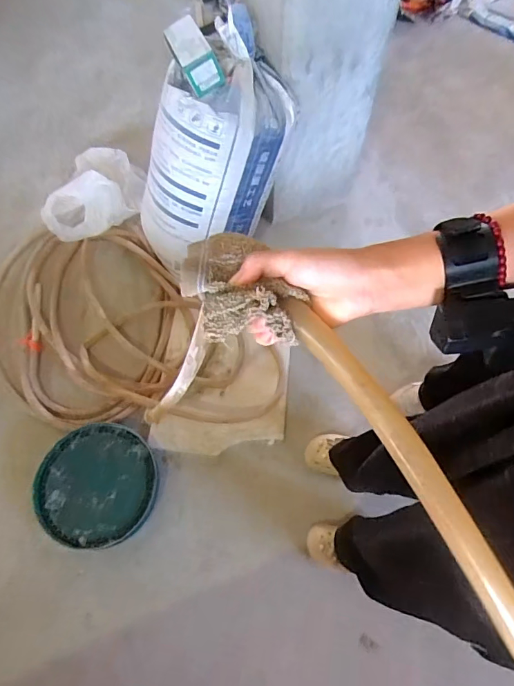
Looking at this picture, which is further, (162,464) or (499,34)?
(499,34)

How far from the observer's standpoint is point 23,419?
1.214 metres

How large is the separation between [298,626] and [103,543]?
497 mm

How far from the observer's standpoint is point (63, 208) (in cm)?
144.3

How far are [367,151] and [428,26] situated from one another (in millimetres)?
992

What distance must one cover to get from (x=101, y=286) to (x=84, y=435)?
53.4 cm

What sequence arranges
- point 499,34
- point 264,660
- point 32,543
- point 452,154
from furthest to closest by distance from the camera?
point 499,34
point 452,154
point 32,543
point 264,660

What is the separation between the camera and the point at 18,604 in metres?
1.019

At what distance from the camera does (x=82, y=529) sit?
3.541 ft

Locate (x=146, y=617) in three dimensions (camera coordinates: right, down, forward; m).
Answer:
(-0.251, 0.627, 1.023)

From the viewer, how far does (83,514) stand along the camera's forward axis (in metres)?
1.094

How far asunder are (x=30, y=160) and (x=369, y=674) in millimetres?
2024

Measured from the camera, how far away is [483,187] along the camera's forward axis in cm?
182.1

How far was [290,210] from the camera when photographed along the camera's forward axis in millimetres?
1579

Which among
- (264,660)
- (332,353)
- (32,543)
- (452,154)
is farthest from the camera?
(452,154)

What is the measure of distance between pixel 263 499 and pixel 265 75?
1.074 m

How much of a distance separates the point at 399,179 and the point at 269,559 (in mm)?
1352

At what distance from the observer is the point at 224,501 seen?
3.846 feet

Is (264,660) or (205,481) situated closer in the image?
(264,660)

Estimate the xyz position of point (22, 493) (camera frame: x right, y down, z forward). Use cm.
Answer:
(-59.0, 37.8, 112.8)

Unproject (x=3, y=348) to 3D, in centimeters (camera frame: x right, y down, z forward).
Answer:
(-74.7, 1.7, 132.2)

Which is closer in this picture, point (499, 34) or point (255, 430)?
point (255, 430)

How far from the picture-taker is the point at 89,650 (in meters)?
0.990
